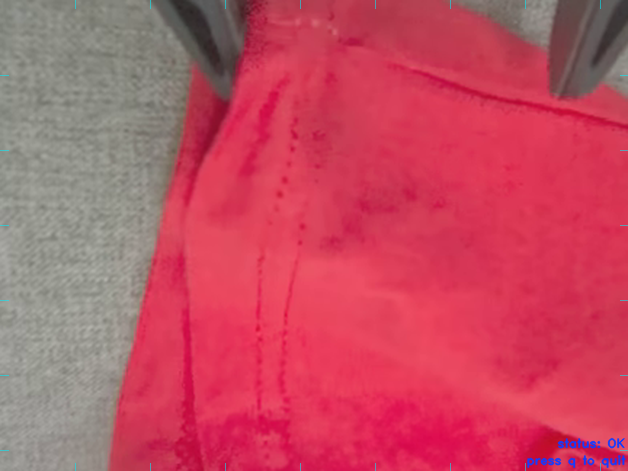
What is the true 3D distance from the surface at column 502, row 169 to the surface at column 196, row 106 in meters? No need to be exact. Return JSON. {"value_m": 0.05}
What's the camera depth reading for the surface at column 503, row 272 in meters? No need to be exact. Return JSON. {"value_m": 0.12}
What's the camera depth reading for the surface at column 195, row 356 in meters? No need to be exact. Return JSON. {"value_m": 0.14}
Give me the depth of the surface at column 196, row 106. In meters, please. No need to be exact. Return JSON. {"value_m": 0.11}
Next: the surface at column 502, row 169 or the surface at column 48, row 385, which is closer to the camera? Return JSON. {"value": "surface at column 502, row 169"}
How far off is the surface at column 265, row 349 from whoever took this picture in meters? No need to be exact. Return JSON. {"value_m": 0.14}
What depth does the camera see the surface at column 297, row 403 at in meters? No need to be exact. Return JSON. {"value_m": 0.15}
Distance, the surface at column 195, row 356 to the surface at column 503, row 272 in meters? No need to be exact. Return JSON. {"value_m": 0.06}
